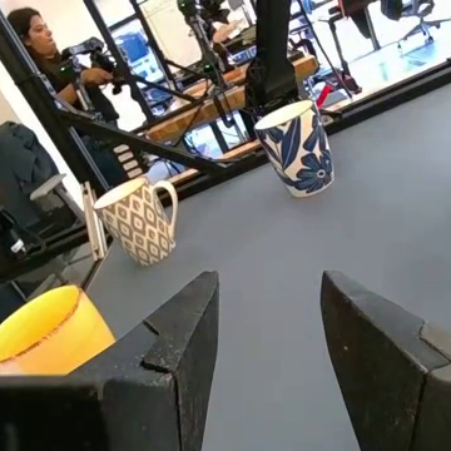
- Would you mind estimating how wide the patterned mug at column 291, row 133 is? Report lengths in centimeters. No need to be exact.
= 8
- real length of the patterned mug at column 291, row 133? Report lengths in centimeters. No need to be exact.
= 13
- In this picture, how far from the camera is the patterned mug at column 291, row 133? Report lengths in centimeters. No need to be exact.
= 51
